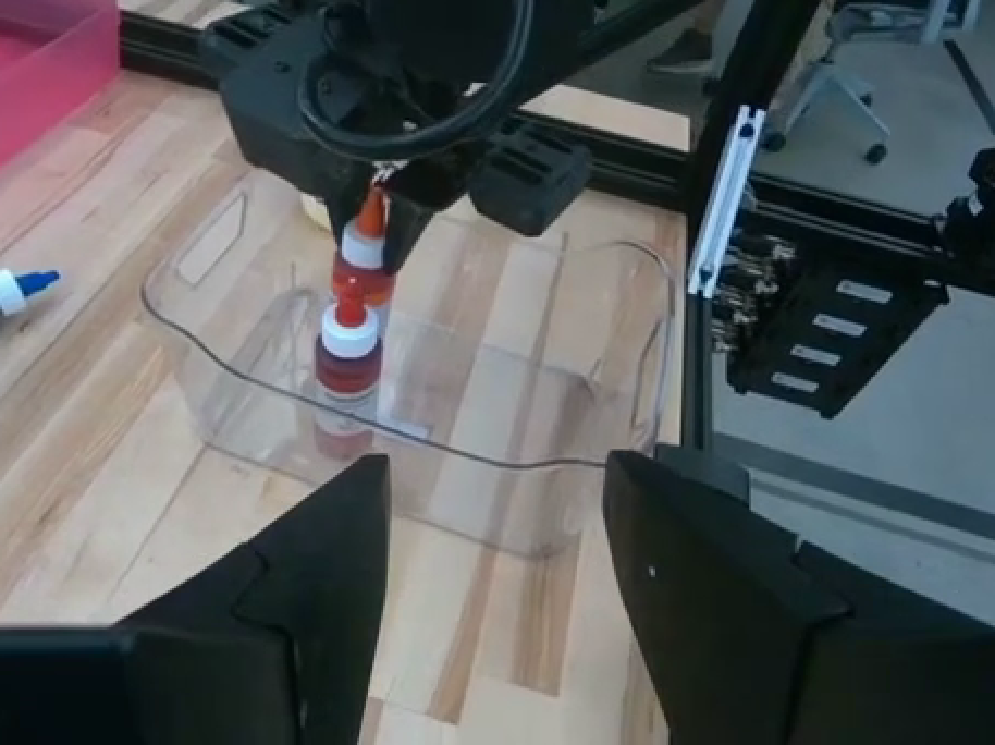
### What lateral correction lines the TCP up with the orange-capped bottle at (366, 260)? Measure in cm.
Left: 4.9 cm.

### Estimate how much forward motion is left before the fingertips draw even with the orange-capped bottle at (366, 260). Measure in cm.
26.0 cm.

